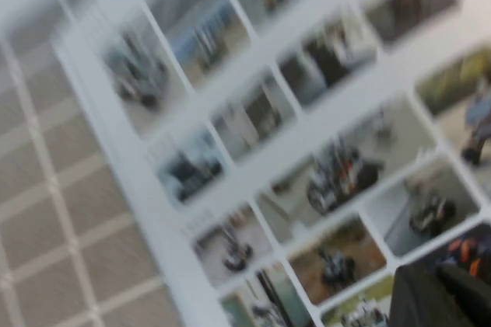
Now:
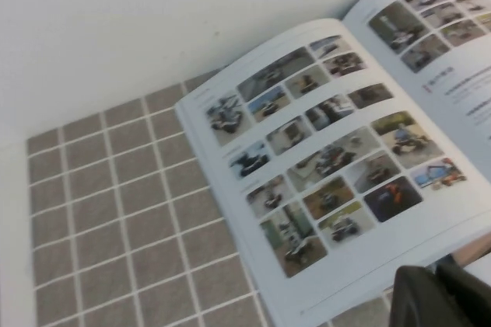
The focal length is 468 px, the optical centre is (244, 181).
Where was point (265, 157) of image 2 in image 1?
[216, 164]
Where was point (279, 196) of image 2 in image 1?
[248, 248]
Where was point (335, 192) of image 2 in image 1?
[349, 250]
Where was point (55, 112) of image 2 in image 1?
out of view
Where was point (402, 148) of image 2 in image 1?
[484, 149]
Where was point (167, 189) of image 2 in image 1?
[68, 222]
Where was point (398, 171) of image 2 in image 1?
[475, 207]
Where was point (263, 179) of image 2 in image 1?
[217, 211]
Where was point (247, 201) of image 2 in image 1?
[195, 253]
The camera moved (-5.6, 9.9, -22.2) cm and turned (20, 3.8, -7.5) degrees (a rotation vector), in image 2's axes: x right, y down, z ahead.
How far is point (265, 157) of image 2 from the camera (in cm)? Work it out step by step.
Match in image 1: (216, 164)
Lens distortion: small
Without the rotation = (216, 164) rotated by (-20, -3.8, 7.5) degrees = (174, 326)
Parallax in y = 326 − 157 = 169 px
Pixels from centre = 326 − 181 = 145 px
Depth = (focal length × move down − pixels from centre × move ahead) / parallax = (468 × 9.9 − 145 × (-22.2)) / 169 = (4633.2 − (-3219)) / 169 = 7852.2 / 169 = 46.5 cm
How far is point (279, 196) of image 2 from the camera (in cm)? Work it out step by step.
Match in image 1: (248, 248)
Lens distortion: small
Without the rotation = (248, 248) rotated by (-20, -3.8, 7.5) degrees = (194, 429)
Parallax in y = 429 − 196 = 233 px
Pixels from centre = 429 − 181 = 248 px
Depth = (focal length × move down − pixels from centre × move ahead) / parallax = (468 × 9.9 − 248 × (-22.2)) / 233 = (4633.2 − (-5505.6)) / 233 = 10138.8 / 233 = 43.5 cm
